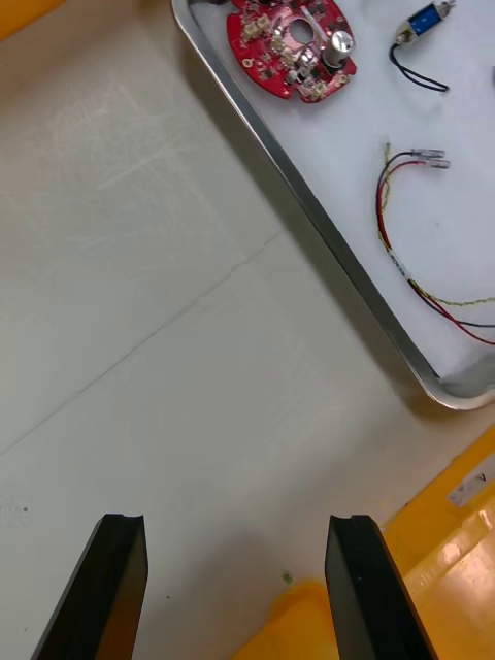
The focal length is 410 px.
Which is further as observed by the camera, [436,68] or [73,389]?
[436,68]

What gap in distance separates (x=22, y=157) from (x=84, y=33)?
0.09 m

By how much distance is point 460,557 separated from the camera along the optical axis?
0.759 feet

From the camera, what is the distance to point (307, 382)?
28.4 centimetres

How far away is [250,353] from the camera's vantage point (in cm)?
27.8

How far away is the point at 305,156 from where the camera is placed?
0.28 m

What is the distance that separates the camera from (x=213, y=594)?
10.67 inches

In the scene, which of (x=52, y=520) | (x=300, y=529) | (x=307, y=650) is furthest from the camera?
(x=300, y=529)

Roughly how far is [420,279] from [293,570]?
22.7cm

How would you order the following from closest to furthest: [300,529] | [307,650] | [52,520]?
[307,650] → [52,520] → [300,529]

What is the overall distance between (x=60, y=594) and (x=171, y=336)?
7.04 inches

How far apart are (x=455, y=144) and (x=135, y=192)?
23.9 centimetres

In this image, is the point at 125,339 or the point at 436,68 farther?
the point at 436,68

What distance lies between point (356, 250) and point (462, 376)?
12.5 centimetres

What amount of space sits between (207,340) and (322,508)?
0.14 metres

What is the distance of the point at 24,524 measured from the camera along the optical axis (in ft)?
0.83

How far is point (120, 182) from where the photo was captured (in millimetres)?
265

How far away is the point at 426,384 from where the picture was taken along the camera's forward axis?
0.906ft

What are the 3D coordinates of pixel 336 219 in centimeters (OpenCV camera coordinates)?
(6.9, -7.8, 28.8)

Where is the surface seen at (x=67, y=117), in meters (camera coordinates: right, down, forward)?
(-0.110, -0.137, 0.259)

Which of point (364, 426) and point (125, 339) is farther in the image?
point (364, 426)

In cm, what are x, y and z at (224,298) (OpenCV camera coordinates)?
(-1.0, -2.1, 27.5)

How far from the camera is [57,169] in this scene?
257 mm
